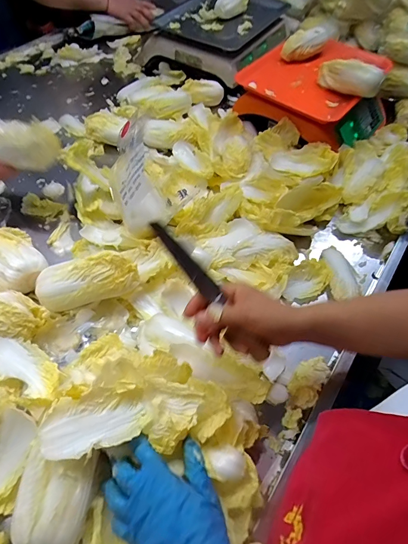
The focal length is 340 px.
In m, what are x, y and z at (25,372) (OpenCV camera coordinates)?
(-0.221, 0.124, 0.425)

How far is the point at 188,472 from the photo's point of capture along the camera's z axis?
364 mm

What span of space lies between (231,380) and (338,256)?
281 mm

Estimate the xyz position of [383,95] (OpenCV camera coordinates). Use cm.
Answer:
(37.8, -37.0, 72.2)

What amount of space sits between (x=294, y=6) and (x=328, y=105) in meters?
0.44

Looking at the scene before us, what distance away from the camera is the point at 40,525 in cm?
33.0

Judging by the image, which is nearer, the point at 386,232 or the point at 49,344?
the point at 49,344

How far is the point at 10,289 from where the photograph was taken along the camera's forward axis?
0.48 m

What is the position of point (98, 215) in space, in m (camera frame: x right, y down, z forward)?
(-0.187, -0.100, 0.609)

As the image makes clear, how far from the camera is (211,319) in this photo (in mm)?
373

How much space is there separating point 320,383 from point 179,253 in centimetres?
25.9

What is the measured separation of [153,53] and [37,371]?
0.77 meters

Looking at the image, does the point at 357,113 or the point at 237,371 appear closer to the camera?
the point at 237,371

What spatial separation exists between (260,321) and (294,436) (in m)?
0.18

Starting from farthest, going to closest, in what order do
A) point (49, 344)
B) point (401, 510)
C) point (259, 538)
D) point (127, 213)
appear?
point (127, 213), point (49, 344), point (259, 538), point (401, 510)

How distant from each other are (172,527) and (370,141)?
699 mm

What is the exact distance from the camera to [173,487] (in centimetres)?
33.7

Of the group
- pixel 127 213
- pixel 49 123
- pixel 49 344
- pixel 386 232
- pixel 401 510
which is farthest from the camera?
pixel 49 123

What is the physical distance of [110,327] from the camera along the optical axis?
1.634 feet

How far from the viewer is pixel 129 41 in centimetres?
95.2

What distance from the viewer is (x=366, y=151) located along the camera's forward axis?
0.65 meters

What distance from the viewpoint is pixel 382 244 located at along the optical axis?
0.60m
